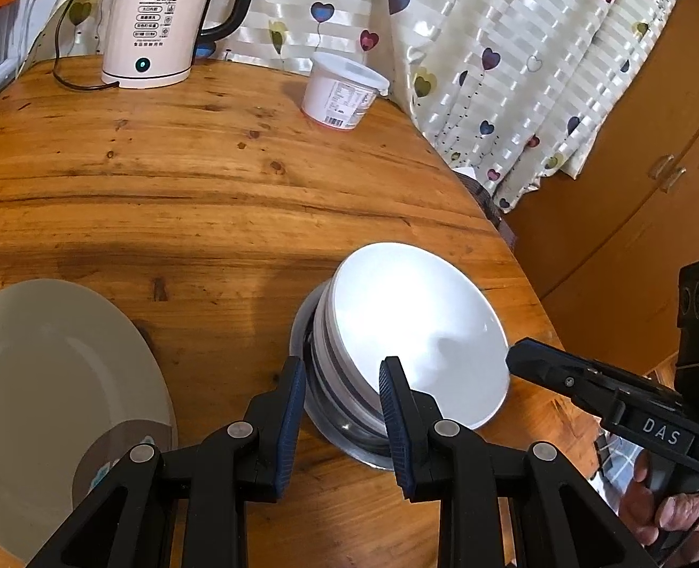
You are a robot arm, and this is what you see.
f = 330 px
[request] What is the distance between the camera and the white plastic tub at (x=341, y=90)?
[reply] 0.378 meters
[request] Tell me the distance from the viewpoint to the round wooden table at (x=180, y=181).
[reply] 0.253 meters
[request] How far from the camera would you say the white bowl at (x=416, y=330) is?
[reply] 0.171 meters
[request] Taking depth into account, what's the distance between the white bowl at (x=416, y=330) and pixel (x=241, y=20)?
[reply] 0.488 meters
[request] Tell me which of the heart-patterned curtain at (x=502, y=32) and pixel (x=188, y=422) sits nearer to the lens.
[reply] Pixel (x=188, y=422)
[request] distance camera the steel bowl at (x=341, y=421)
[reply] 0.145 meters
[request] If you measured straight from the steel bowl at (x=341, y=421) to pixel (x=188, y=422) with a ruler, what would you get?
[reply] 0.086 meters
